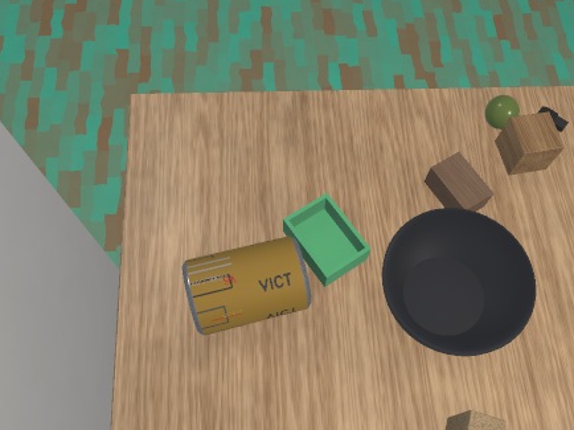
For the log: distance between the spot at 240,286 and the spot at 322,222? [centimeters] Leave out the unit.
14.3
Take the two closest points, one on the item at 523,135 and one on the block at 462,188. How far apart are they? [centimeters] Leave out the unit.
5.0
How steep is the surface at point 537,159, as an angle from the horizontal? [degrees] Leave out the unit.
90
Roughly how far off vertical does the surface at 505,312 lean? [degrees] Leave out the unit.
33
